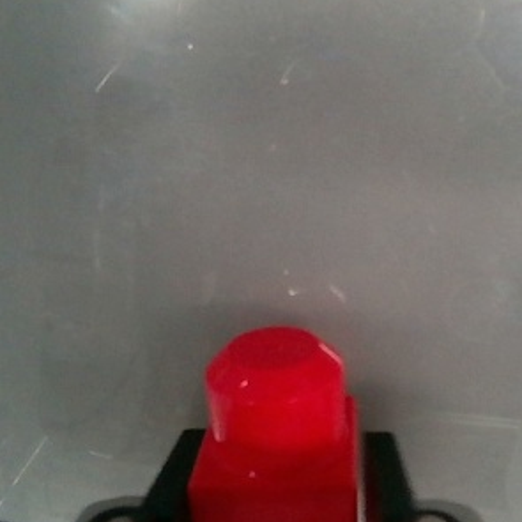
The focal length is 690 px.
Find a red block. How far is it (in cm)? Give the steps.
Position in the image: (275, 514)
Edge pixels: (188, 484), (358, 484)
Span in the image = 358 - 188 = 170 px
Physical span ≈ 3.1 cm
Distance = focal length × physical span / span in the image = 690 × 3.1 / 170 = 12.6 cm
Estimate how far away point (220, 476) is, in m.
0.13
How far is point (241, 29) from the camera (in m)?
0.13
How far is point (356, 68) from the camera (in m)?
0.13
